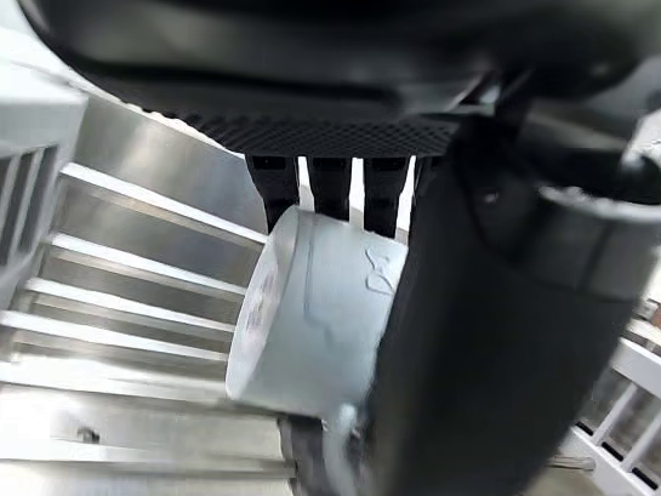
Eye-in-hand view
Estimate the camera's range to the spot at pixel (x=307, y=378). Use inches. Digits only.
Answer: 4.0
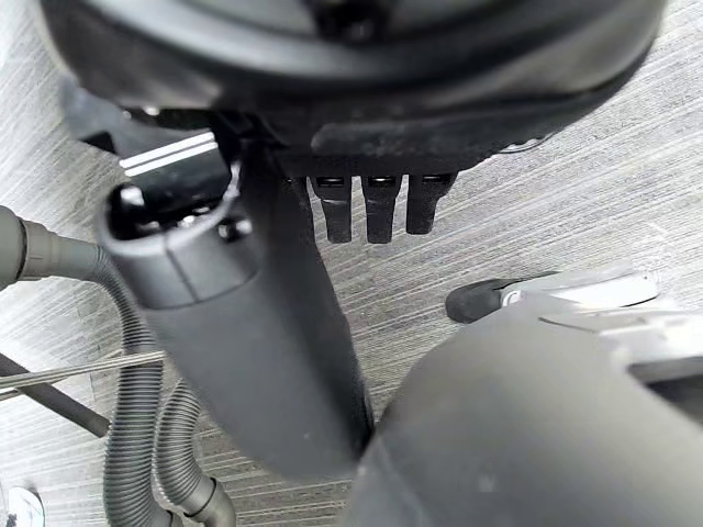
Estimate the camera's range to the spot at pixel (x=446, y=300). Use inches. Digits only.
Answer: 23.1
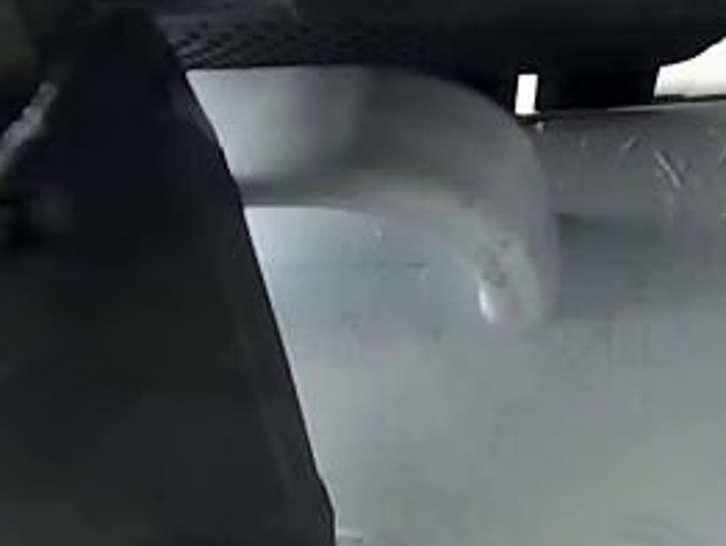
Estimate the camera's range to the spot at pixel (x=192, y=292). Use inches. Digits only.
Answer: 2.2
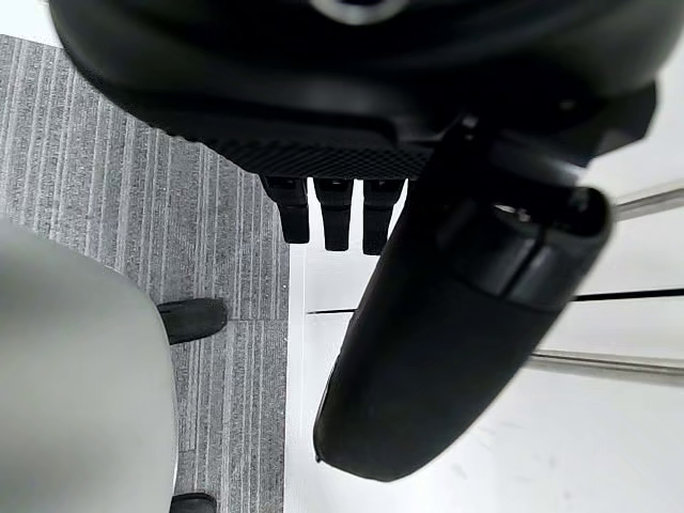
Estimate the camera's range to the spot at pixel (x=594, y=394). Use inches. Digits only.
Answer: 6.0
